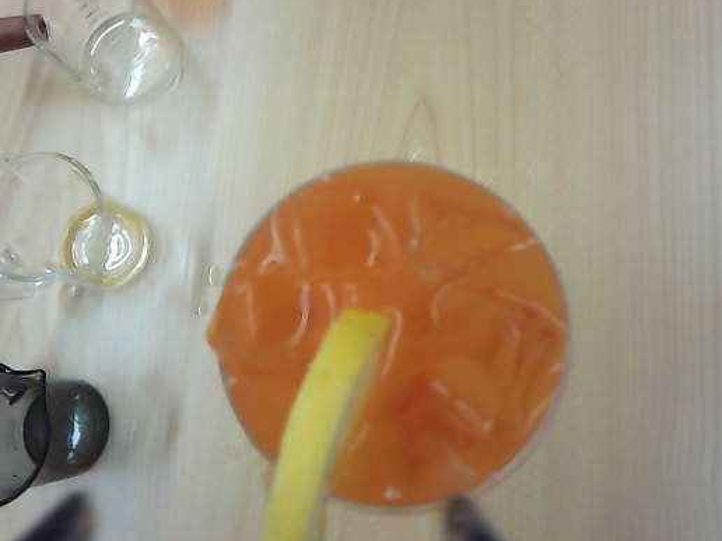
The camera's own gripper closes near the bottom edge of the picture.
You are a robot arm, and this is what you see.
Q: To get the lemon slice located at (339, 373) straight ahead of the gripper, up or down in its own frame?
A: up
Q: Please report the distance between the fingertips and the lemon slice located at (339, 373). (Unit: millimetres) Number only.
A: 25
